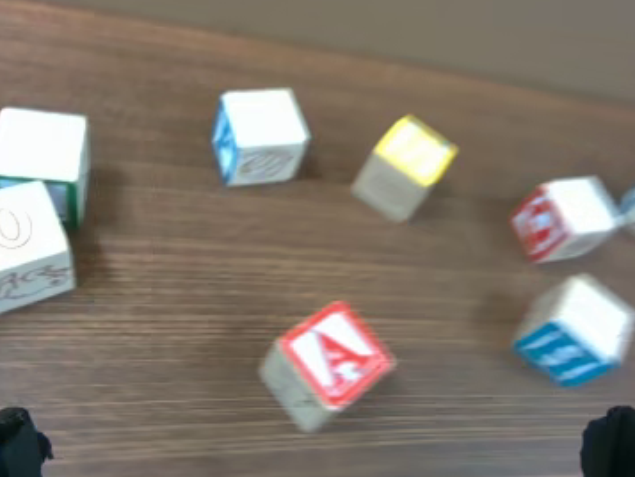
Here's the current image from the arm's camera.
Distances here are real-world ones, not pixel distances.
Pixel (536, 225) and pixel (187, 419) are 7.3 inches apart.
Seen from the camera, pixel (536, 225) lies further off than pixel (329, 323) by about 3.2 inches.
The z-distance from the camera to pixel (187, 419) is 7.9 inches.
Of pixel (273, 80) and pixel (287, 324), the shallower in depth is pixel (287, 324).
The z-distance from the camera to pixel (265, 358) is 8.7 inches.
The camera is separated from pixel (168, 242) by 9.2 inches.
